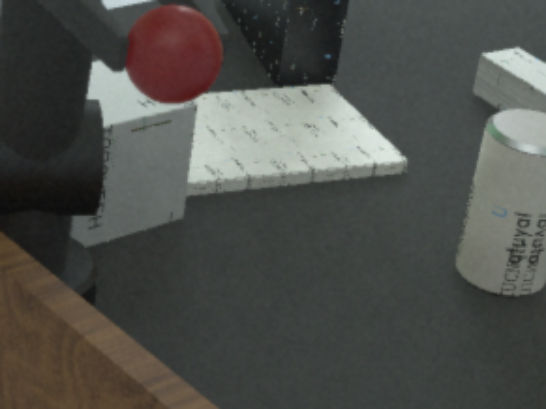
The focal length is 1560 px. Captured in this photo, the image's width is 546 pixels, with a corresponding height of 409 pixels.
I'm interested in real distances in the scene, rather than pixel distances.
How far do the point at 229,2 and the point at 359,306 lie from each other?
50.8 centimetres

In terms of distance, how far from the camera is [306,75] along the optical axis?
1370mm

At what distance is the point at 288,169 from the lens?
1.216m

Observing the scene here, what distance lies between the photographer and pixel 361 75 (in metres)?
1.418

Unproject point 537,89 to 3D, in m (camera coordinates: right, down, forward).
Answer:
(0.230, -0.100, 1.349)

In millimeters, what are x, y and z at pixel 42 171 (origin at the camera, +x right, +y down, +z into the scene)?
(-139, -20, 936)

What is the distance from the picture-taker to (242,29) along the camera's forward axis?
57.49 inches

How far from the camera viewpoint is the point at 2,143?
92.9 centimetres

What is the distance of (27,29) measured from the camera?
863 millimetres

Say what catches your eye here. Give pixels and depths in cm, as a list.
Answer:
- can [516, 203]: 107.4 cm
- book [284, 141]: 125.7 cm

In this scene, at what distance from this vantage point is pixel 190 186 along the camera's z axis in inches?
46.35

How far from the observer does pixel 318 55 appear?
4.470ft
